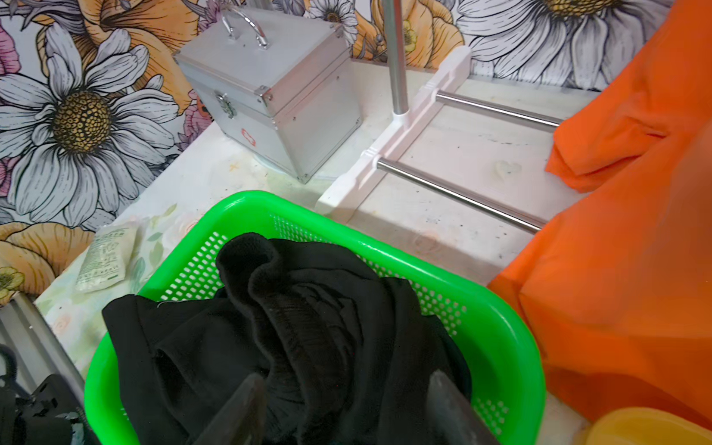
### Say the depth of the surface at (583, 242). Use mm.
260

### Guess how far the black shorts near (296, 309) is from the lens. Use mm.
241

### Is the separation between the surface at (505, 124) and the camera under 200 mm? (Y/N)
N

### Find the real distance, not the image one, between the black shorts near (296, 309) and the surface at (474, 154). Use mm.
347

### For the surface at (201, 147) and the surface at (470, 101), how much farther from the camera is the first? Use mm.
112

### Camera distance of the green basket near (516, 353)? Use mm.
223

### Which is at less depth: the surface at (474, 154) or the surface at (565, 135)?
surface at (565, 135)

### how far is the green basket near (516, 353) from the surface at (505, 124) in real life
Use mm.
352

